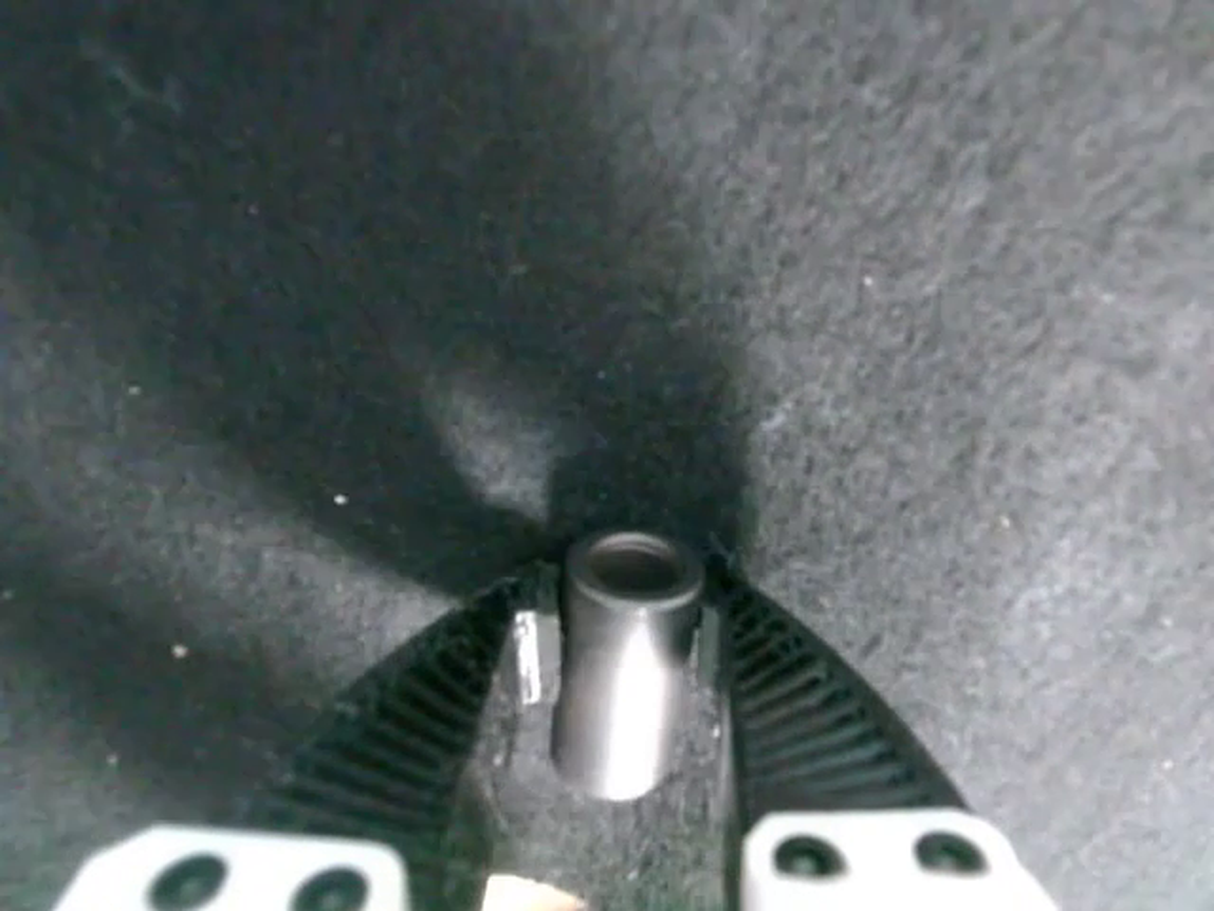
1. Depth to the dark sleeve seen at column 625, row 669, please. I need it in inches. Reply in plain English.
The dark sleeve seen at column 625, row 669 is at a depth of 4.6 in.
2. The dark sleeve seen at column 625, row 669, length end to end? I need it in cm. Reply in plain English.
From one end to the other, the dark sleeve seen at column 625, row 669 is roughly 4.1 cm.
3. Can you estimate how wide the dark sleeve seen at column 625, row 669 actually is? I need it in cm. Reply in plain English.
To fit around the dark sleeve seen at column 625, row 669, the fingers should spread 1.7 cm.
